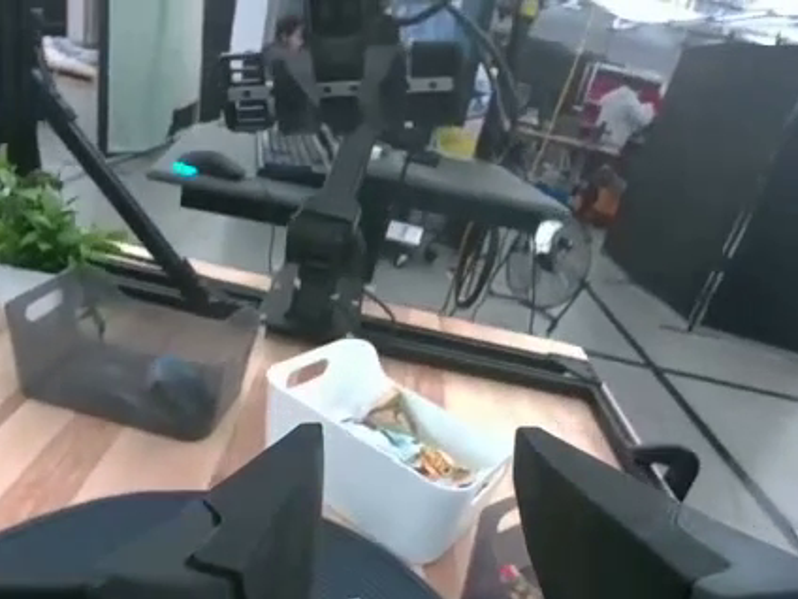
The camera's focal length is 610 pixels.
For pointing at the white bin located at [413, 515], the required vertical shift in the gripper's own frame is down.
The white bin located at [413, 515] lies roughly 35 cm from the fingertips.
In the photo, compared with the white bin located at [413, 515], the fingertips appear higher.
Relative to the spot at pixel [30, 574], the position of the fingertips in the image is higher.
